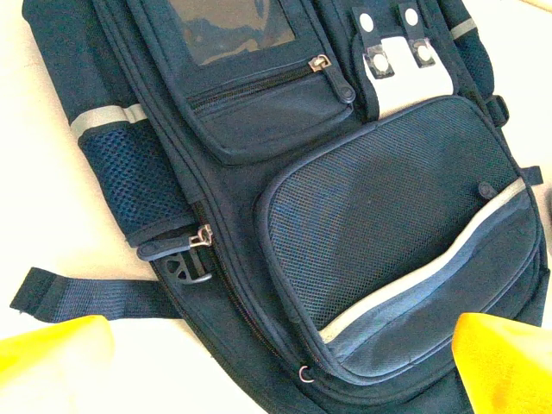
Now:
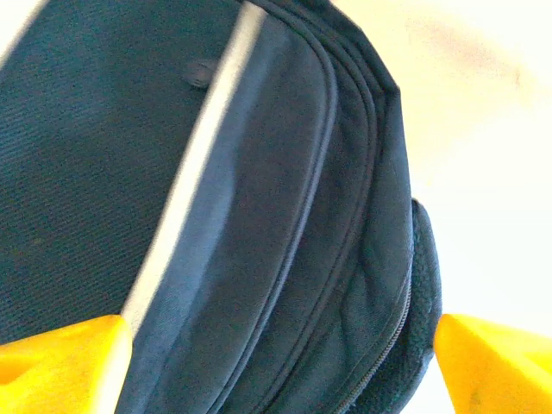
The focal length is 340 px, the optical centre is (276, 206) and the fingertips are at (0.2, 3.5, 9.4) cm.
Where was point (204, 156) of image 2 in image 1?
[470, 234]
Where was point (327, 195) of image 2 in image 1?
[510, 292]
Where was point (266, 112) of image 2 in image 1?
[501, 230]
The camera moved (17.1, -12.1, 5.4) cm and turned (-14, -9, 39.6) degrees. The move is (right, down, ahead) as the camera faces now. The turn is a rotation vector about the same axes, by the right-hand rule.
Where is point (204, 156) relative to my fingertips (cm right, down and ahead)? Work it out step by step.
Same point in image 1: (470, 234)
Lens distortion: small
Without the rotation = (470, 234) rotated by (14, 9, -39.6) degrees = (497, -19)
Disparity in x = 497 - 204 = 293 px
Pixels from centre = 497 - 276 = 221 px
Depth = (focal length * move right - pixels from centre * move ahead) / disparity = (340 * 17.1 - 221 * 5.4) / 293 = (5814 - 1193.4) / 293 = 4620.6 / 293 = 15.8 cm
Right of the camera = (x - centre x) * depth / focal length = (204 - 276) * 15.8 / 340 = -3.3 cm
Down from the camera = (y - centre y) * depth / focal length = (156 - 206) * 15.8 / 340 = -2.3 cm
Offset = (right, down, depth) - fingertips = (-3.3, -2.3, 15.8) - (0.2, 3.5, 9.4) = (-3.5, -5.8, 6.4) cm
Between the fingers? no
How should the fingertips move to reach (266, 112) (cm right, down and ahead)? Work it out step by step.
Same point in image 1: (501, 230)
Lens distortion: small
Without the rotation = (501, 230) rotated by (14, 9, -39.6) degrees = (528, -52)
Disparity in x = 528 - 266 = 262 px
Pixels from centre = 528 - 276 = 252 px
Depth = (focal length * move right - pixels from centre * move ahead) / disparity = (340 * 17.1 - 252 * 5.4) / 262 = (5814 - 1360.8) / 262 = 4453.2 / 262 = 17.0 cm
Right of the camera = (x - centre x) * depth / focal length = (266 - 276) * 17.0 / 340 = -0.5 cm
Down from the camera = (y - centre y) * depth / focal length = (112 - 206) * 17.0 / 340 = -4.7 cm
Offset = (right, down, depth) - fingertips = (-0.5, -4.7, 17.0) - (0.2, 3.5, 9.4) = (-0.7, -8.2, 7.6) cm
Between the fingers? no
